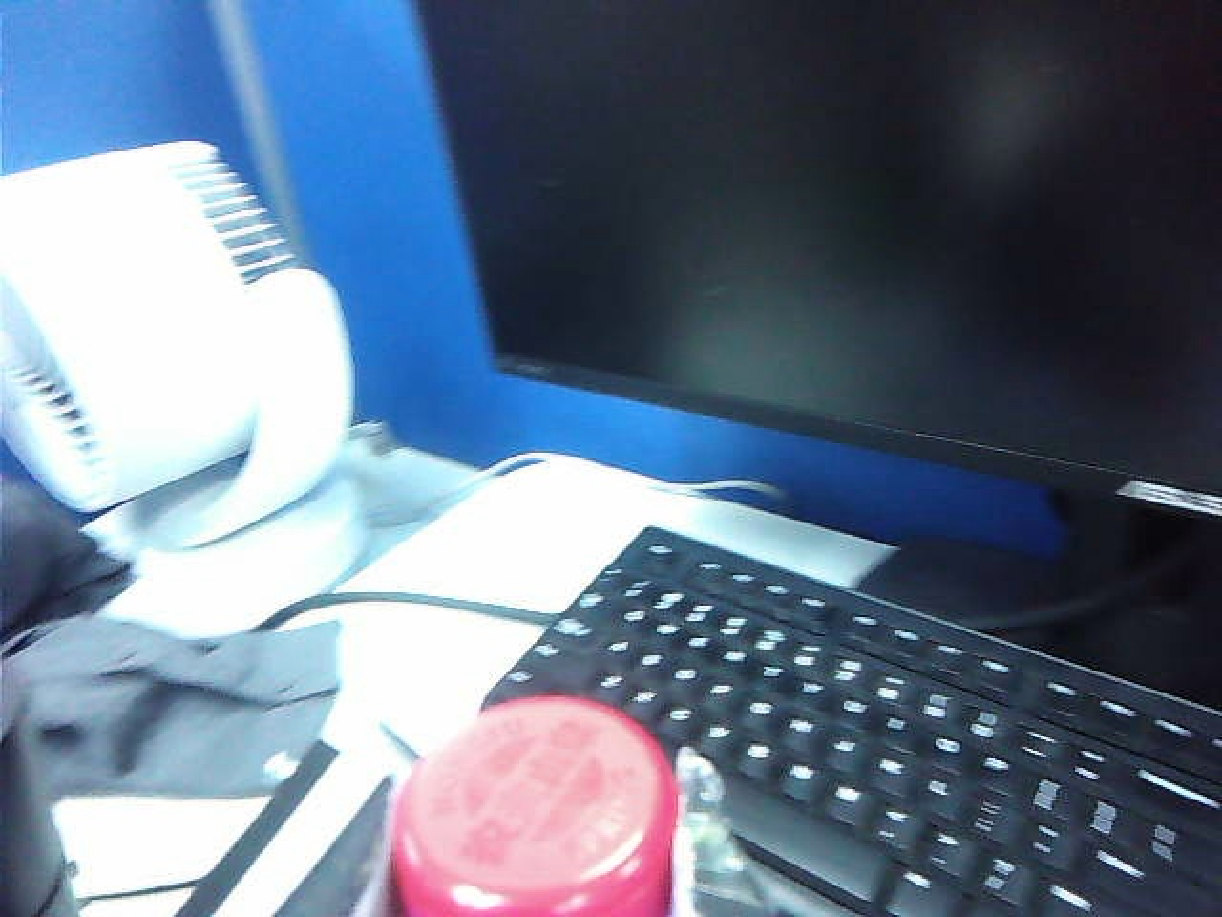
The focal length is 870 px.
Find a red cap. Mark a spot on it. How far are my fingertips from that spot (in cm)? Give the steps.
Where the fingertips would meet: at (541, 794), depth ≈ 9.6 cm
Red cap: at (541, 816), depth ≈ 8.5 cm
Forward = object depth − fingertip depth = 8.5 − 9.6 = -1.1 cm
Right of the fingertips ≈ 0.1 cm
Down from the fingertips ≈ -0.2 cm
Straight-line distance = √(forward² + right² + down²) = √((-1.1)² + 0.1² + (-0.2)²) = 1.1 cm
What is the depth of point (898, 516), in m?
0.497
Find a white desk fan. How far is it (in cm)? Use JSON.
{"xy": [176, 348], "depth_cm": 45.4}
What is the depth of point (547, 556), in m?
0.505
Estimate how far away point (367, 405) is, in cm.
75.4
